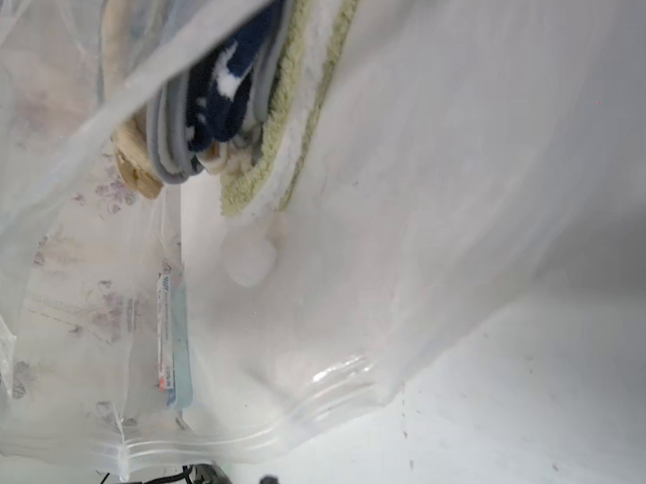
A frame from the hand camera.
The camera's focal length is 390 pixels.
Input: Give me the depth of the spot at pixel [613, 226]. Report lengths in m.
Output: 0.123
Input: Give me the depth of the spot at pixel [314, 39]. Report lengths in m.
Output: 0.228
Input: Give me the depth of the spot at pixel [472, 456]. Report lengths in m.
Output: 0.151
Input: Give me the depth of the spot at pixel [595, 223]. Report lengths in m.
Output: 0.126
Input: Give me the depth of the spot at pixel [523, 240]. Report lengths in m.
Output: 0.141
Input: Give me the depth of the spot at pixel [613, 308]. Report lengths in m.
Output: 0.122
